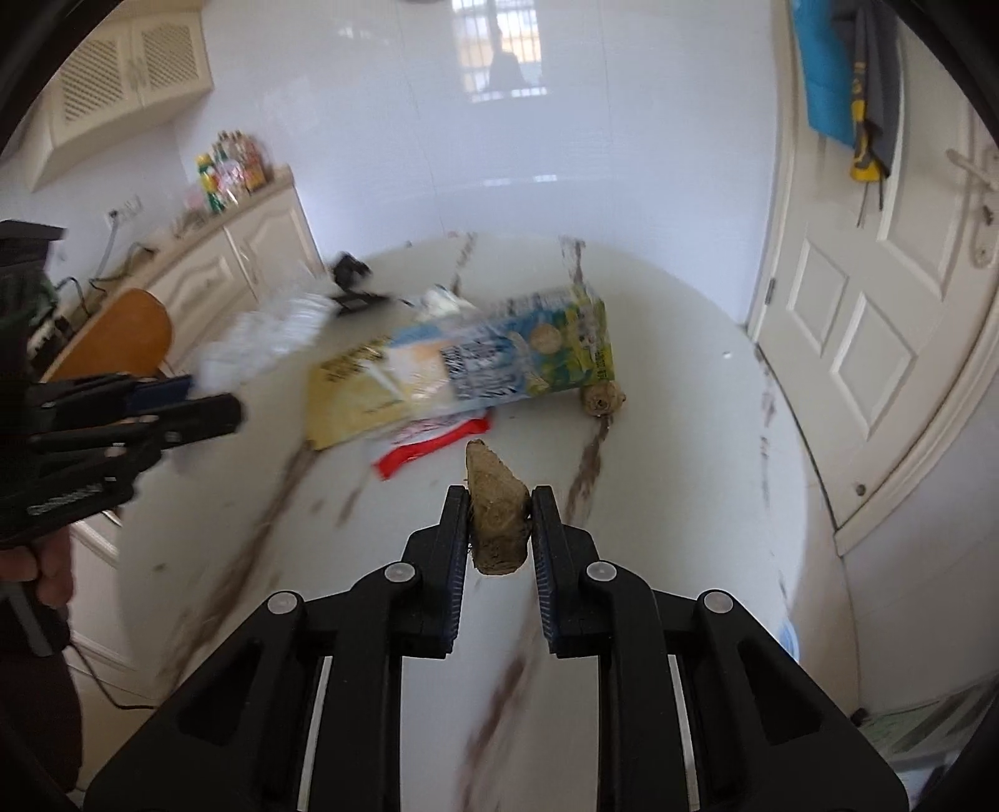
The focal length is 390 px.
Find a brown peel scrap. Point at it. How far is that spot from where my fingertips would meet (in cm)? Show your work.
Where the fingertips would meet: pixel (500, 508), depth: about 12.9 cm
Brown peel scrap: pixel (494, 500), depth: about 10.8 cm
Forward = object depth - fingertip depth = 10.8 - 12.9 = -2.1 cm
Right of the fingertips: about -0.2 cm
Down from the fingertips: about -0.8 cm
Straight-line distance = sqrt(forward^2 + right^2 + down^2) = sqrt((-2.1)^2 + (-0.2)^2 + (-0.8)^2) = 2.3 cm
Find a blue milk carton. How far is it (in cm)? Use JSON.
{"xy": [519, 356], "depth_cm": 18.5}
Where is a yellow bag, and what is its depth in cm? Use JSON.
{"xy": [350, 400], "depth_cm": 23.6}
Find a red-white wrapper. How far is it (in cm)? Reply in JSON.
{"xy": [431, 441], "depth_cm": 20.8}
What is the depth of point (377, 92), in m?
0.829
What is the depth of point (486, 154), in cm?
96.9
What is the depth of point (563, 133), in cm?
89.7
